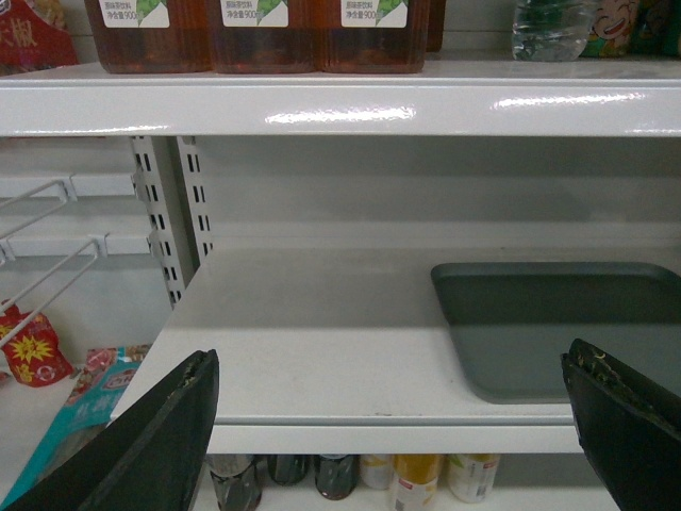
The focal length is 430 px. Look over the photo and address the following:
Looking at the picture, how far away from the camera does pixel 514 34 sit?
393 millimetres

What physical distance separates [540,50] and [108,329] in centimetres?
74.9

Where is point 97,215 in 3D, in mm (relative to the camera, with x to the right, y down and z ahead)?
(-377, -76, 637)

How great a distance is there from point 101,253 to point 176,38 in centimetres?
49.2

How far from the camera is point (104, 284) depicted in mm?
697

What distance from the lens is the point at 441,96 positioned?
9.09 inches

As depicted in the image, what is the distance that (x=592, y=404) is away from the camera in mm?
91

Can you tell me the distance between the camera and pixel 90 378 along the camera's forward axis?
721mm

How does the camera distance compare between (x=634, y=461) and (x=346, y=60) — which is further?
(x=346, y=60)

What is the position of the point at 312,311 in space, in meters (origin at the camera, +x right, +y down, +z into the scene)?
(-0.050, 0.057, 0.545)

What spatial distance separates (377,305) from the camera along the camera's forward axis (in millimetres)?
555

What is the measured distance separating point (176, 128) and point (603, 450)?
0.242 metres

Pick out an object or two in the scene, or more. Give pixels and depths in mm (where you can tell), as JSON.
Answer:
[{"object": "shelf", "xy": [319, 330], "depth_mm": 510}, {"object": "tray", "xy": [563, 324]}]

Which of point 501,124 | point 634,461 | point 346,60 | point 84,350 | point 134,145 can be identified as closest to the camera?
point 634,461

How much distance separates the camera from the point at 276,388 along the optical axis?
0.428 m

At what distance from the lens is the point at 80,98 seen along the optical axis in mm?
237

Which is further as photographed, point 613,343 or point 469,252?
point 469,252

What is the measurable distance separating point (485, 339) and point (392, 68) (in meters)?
0.322
